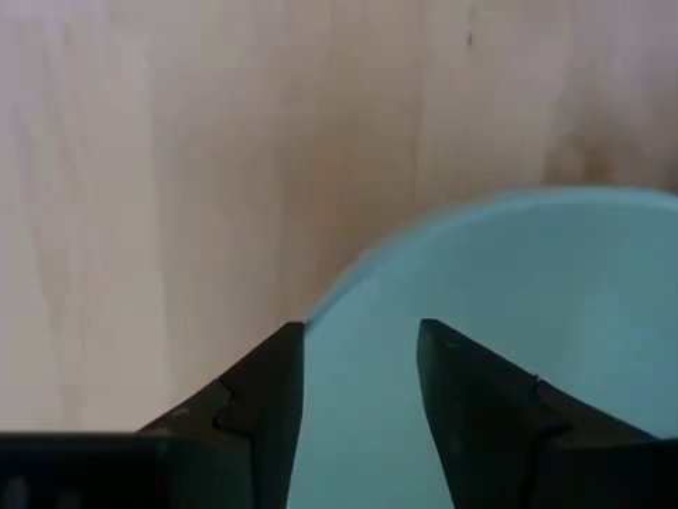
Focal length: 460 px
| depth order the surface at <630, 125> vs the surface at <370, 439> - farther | surface at <630, 125> |
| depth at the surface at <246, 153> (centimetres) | 16.9 |
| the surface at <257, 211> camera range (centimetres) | 17.7 |
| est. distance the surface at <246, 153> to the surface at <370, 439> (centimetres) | 10.8 |
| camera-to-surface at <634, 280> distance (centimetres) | 14.1 |
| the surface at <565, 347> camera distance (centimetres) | 15.6 |
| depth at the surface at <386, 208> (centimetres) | 17.9 |
